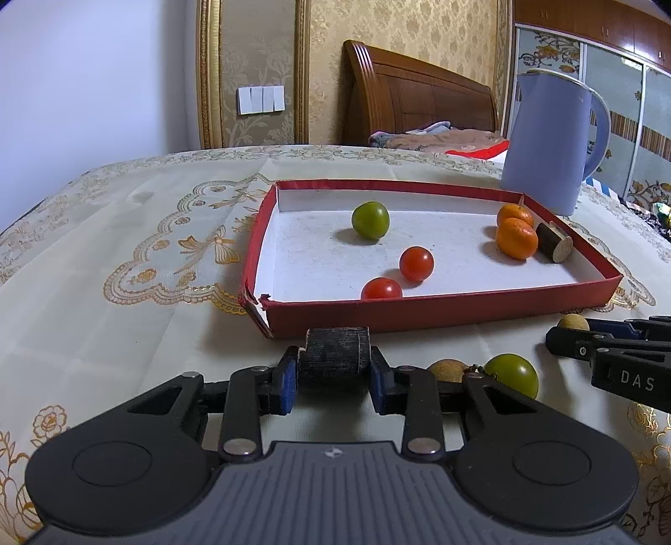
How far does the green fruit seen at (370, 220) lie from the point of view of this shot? 11 inches
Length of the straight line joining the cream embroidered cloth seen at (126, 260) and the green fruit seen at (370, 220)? 9 inches
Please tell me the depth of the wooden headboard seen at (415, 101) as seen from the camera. 52 inches
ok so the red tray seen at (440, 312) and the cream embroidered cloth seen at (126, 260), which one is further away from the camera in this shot the cream embroidered cloth
